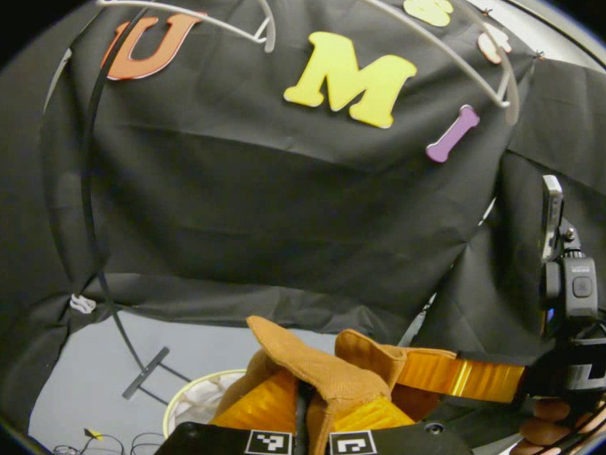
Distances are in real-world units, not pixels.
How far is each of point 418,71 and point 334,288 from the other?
91.5 cm

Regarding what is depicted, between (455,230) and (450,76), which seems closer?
(450,76)

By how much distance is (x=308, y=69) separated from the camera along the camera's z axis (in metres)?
0.519

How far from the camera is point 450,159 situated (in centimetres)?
71.4

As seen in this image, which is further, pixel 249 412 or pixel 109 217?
pixel 109 217

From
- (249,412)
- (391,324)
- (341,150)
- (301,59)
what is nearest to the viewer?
(249,412)

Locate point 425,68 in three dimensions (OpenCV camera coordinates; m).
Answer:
(0.332, -0.529, 0.529)

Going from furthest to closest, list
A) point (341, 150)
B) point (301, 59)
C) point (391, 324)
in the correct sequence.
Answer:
1. point (391, 324)
2. point (341, 150)
3. point (301, 59)

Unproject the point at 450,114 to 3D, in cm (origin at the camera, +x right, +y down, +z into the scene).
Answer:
(43.8, -40.5, 61.5)

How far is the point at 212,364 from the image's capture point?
794mm

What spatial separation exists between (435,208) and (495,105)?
501 mm

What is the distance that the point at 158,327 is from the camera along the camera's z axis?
0.882 m

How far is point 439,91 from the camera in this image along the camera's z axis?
575 mm

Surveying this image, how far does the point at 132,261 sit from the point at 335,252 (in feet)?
2.447

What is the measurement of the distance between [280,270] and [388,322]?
1.768 ft

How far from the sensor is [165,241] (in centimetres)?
75.3

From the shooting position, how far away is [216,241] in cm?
78.5

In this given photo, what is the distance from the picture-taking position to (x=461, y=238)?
80.1 centimetres

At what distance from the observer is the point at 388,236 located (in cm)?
85.0

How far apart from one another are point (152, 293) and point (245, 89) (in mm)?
915

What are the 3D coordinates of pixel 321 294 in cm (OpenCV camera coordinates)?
(7.3, 30.5, 99.2)

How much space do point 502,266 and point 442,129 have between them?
0.560 m

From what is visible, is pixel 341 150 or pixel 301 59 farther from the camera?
pixel 341 150
